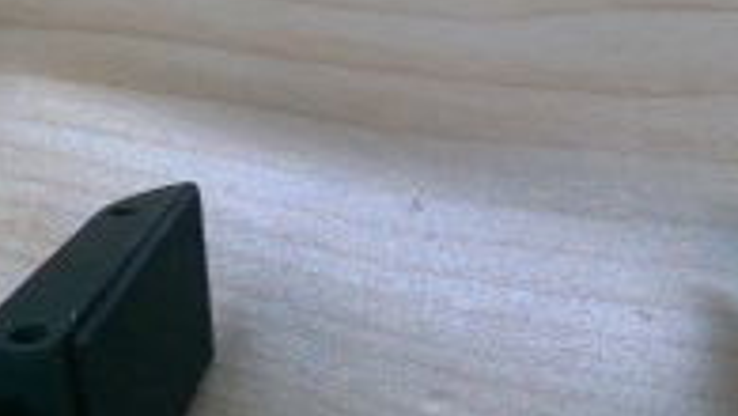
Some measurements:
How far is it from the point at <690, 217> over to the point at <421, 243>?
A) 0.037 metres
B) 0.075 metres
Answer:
A
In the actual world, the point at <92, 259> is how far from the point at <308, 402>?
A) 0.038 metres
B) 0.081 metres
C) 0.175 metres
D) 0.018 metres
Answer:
A
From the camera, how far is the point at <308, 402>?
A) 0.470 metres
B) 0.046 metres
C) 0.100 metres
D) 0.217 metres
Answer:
C
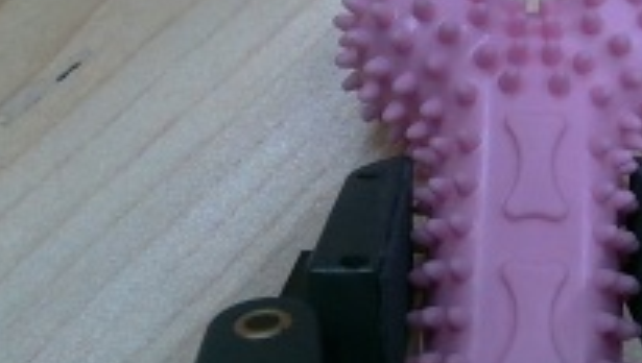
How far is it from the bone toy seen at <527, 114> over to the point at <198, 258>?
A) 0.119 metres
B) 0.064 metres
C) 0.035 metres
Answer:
B
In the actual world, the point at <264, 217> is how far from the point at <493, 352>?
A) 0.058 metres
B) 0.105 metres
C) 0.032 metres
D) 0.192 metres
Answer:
A
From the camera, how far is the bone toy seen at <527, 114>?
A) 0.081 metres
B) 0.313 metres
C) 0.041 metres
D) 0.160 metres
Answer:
A
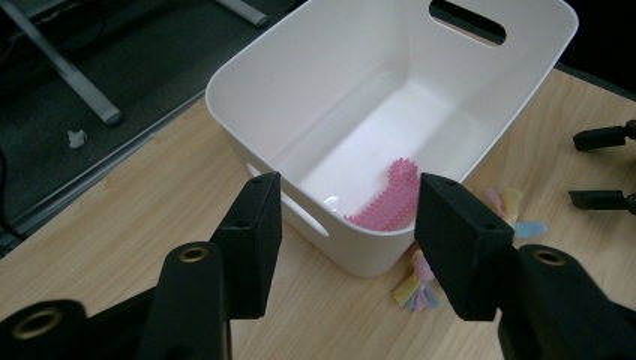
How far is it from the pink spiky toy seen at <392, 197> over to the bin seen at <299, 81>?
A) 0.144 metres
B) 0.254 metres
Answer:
A
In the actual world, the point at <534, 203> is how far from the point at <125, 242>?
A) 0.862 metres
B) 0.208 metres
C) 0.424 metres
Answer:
C
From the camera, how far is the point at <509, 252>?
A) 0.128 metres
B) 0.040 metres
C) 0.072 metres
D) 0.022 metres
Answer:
C
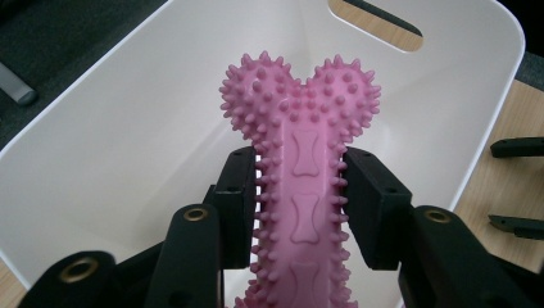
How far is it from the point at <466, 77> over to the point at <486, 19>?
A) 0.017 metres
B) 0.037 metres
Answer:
B
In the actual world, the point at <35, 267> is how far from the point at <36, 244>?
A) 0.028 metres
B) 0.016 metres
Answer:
B
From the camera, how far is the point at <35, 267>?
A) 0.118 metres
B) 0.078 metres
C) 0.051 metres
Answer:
A
